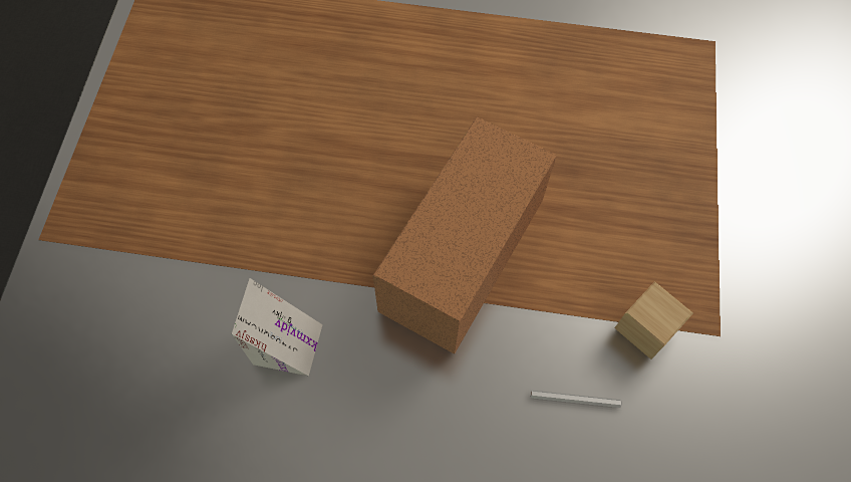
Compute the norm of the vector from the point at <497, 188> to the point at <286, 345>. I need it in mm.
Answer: 187 millimetres.
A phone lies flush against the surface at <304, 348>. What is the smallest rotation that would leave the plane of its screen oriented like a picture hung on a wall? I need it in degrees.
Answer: 30 degrees.
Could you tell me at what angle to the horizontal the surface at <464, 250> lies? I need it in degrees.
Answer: 0 degrees.
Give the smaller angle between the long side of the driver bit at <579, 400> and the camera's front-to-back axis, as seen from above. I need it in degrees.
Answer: 85 degrees.
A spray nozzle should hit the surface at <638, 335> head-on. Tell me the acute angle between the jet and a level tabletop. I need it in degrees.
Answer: 0 degrees.
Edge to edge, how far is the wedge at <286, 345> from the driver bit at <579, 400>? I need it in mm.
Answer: 162 millimetres.
